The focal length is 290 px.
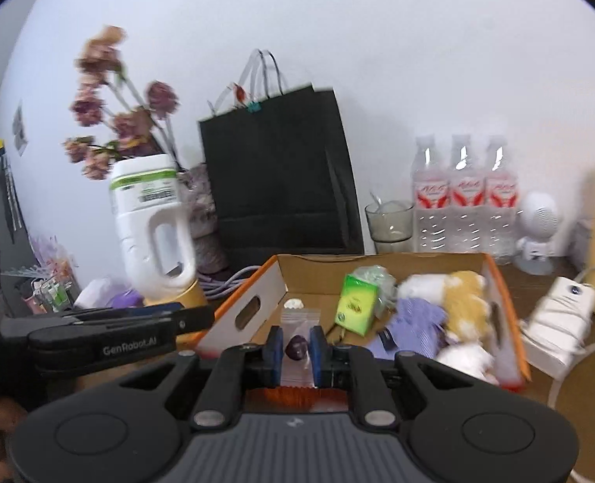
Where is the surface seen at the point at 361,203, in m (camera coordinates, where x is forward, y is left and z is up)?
(0.544, -0.121, 0.074)

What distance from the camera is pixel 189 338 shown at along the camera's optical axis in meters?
0.291

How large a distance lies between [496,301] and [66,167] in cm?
153.9

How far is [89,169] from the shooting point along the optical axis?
1.570 ft

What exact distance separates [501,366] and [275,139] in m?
0.433

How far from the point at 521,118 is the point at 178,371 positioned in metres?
0.551

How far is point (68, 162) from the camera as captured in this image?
3.181ft

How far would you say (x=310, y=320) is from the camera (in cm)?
13.6

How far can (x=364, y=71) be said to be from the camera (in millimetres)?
435

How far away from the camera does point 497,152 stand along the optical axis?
0.370 metres

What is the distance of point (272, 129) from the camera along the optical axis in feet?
1.451

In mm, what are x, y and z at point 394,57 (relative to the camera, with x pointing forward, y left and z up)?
(401, -163, 317)

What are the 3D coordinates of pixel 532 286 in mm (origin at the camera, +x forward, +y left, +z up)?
(341, -369, -62)

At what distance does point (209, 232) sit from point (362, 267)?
0.344 meters

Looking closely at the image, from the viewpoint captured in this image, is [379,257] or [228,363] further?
[379,257]

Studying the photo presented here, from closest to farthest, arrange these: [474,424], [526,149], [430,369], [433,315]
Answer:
[474,424] < [430,369] < [433,315] < [526,149]

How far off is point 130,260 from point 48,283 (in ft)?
5.212

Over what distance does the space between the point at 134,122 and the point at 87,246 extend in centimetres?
106.4

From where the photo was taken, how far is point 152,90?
423 millimetres

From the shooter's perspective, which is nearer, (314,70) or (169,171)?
(169,171)

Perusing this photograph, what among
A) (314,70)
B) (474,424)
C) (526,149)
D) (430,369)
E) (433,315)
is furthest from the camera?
(314,70)

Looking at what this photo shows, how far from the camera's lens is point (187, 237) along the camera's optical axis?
434mm

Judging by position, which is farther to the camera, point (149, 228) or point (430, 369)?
point (149, 228)
